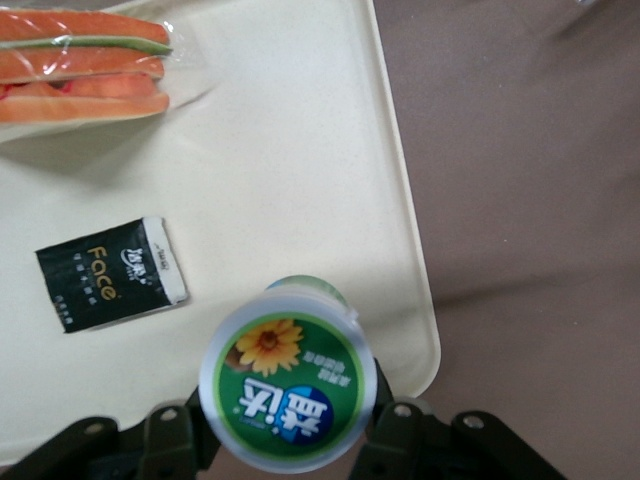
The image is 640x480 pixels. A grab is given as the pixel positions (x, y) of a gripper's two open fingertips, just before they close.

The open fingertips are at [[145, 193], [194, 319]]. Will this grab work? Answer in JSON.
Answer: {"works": true}

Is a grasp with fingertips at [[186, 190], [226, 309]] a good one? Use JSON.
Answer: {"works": false, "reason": "misses"}

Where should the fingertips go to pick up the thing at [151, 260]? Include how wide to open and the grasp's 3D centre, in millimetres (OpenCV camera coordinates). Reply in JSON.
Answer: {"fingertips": [[102, 215], [140, 327]], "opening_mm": 75, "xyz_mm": [-129, 20, 244]}

